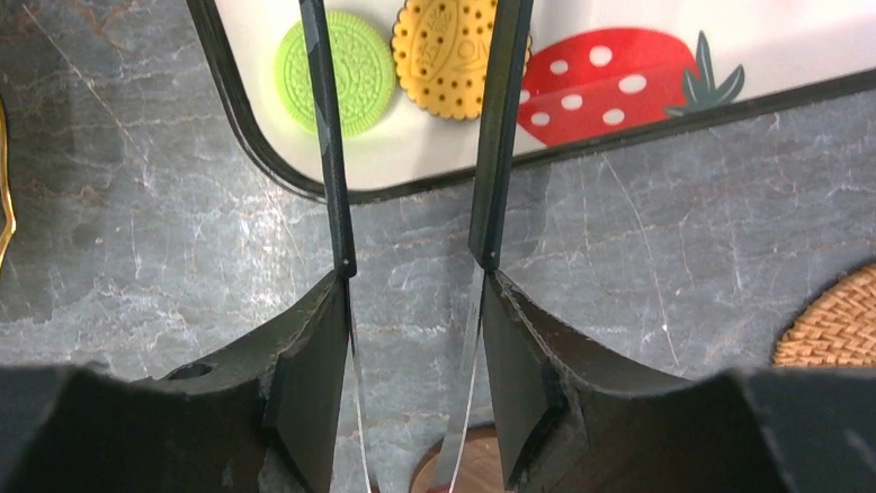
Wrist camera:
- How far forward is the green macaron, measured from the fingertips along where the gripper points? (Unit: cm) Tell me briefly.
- 7.5 cm ahead.
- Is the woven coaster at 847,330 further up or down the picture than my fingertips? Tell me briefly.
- In the picture, the woven coaster at 847,330 appears further down.
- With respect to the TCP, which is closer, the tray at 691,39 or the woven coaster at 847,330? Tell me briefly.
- My pick is the tray.
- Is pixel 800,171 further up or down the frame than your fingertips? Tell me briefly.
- Pixel 800,171 is further up in the frame.
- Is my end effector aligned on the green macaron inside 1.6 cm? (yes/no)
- no
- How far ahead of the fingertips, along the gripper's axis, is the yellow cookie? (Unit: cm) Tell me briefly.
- 7.9 cm in the pointing direction.
